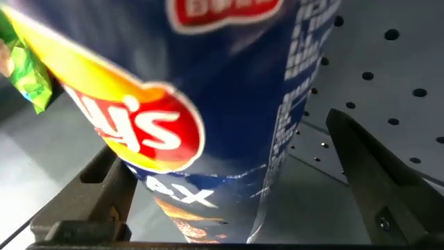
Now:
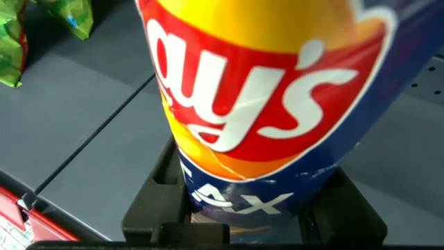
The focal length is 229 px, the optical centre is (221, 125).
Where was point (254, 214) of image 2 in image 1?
on the gripper
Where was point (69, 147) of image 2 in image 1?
out of view
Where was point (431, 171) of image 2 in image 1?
out of view
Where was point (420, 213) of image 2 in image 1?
out of view
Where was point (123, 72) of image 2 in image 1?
[55, 164]
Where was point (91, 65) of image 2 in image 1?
[26, 152]
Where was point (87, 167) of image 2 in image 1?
out of view
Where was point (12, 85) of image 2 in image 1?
out of view
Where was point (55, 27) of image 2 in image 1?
[17, 98]
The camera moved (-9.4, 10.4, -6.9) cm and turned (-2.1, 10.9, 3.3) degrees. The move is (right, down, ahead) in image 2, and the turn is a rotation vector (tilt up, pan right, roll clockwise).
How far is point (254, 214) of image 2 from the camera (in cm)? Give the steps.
In image 1: it moves with the camera, so can't triangulate
Estimated depth ≈ 7.5 cm
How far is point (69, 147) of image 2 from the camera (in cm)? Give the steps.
In image 1: out of view, so can't triangulate
Estimated depth ≈ 20.2 cm
